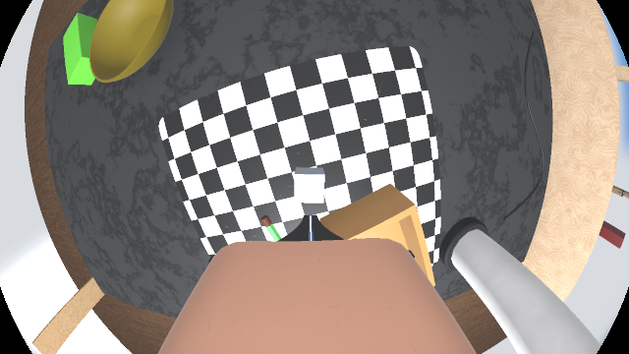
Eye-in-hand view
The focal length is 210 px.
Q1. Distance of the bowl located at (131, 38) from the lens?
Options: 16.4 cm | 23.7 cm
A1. 16.4 cm

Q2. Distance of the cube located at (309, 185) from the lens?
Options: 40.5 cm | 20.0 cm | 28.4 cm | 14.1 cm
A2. 20.0 cm

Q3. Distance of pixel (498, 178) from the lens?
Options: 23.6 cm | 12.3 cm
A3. 23.6 cm

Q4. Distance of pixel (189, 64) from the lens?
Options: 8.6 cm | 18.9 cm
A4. 18.9 cm

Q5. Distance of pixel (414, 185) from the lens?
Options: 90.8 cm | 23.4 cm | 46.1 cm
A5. 23.4 cm

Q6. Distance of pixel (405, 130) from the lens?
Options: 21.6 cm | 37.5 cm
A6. 21.6 cm

